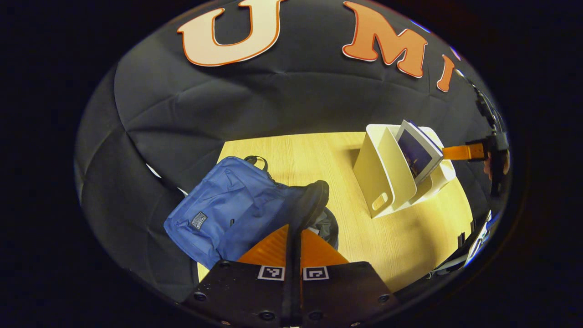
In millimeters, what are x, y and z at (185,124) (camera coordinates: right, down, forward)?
(-407, -194, 424)

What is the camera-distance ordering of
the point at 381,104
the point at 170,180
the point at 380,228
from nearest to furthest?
the point at 380,228
the point at 381,104
the point at 170,180

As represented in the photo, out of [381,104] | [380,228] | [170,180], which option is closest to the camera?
[380,228]

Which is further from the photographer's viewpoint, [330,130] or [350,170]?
[330,130]

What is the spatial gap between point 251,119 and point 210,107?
0.548 ft

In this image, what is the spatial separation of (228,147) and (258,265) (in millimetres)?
632

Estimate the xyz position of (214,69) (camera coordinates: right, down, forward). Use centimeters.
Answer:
(-22.4, -32.6, 28.3)

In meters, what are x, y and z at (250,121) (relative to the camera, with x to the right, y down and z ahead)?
(-0.157, -0.206, 0.522)

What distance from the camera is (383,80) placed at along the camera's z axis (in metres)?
0.35

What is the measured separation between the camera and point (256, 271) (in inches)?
2.46

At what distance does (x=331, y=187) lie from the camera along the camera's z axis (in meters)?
0.47

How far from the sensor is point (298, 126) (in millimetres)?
570

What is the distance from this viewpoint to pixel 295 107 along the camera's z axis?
474mm

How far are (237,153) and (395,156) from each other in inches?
23.41

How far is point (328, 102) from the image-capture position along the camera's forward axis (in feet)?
1.50

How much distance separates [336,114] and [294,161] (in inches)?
10.59

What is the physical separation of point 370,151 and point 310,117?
27.6 centimetres

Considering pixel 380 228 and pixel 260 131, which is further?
pixel 260 131

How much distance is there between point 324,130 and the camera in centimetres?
60.6

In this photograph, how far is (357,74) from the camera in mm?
338

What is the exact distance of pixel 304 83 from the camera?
1.248ft

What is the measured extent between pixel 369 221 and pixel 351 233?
0.247 ft
